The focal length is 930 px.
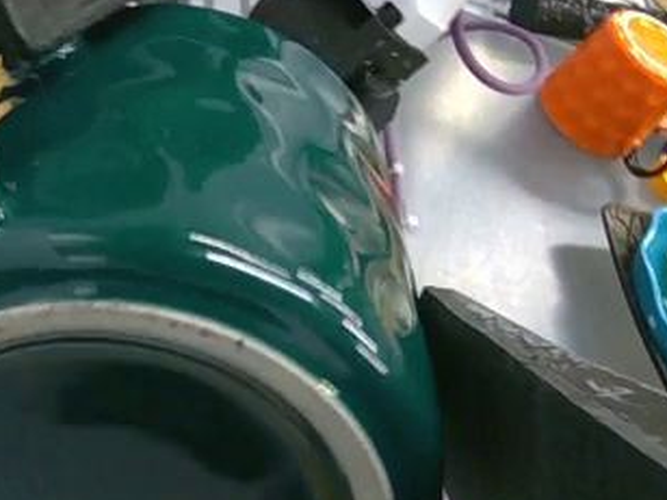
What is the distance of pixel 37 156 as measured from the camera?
11.0 cm

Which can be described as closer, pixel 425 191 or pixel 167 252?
pixel 167 252

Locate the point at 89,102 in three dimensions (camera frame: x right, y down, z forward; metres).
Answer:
(-0.033, -0.020, 0.122)

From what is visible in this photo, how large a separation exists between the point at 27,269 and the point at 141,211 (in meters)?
0.01

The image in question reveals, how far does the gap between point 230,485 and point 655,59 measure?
71.3 centimetres

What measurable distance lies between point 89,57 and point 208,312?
5.7 cm

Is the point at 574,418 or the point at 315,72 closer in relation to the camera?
the point at 574,418

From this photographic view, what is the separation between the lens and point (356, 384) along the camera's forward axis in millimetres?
102

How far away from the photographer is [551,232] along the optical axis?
70.3 centimetres

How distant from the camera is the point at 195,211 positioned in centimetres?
10.2

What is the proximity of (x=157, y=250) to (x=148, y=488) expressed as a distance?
0.094 ft

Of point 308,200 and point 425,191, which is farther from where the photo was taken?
point 425,191

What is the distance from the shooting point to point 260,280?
0.10 metres

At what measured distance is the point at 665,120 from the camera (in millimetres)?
795

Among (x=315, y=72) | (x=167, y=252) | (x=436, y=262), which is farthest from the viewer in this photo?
(x=436, y=262)

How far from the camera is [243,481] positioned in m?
0.11

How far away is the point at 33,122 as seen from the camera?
0.12 meters

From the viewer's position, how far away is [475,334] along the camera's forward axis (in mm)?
128

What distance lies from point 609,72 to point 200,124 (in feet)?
2.24

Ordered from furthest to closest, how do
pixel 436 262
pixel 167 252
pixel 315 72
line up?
1. pixel 436 262
2. pixel 315 72
3. pixel 167 252

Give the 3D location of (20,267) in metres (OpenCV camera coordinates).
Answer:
(-0.033, 0.002, 0.096)

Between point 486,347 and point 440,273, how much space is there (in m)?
0.50

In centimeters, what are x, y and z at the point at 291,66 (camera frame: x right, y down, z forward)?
(-0.7, -2.9, 14.6)
